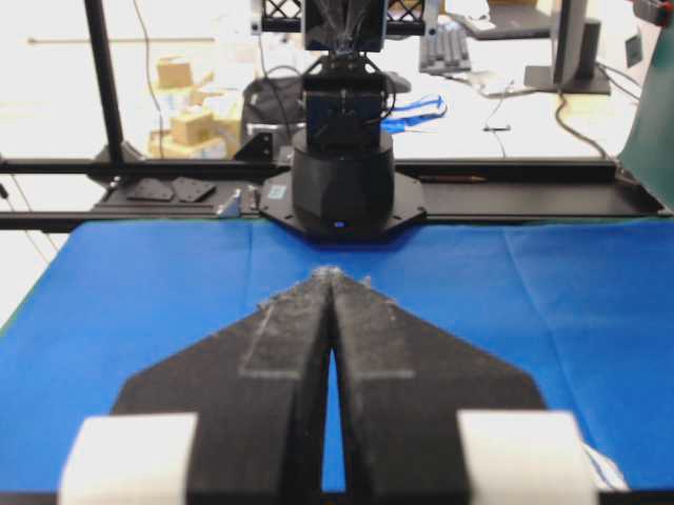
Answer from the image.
measured depth of point (185, 197): 87.7 cm.
point (278, 164) range from camera: 94.0 cm.
point (357, 158) → point (222, 161) length: 26.8 cm.
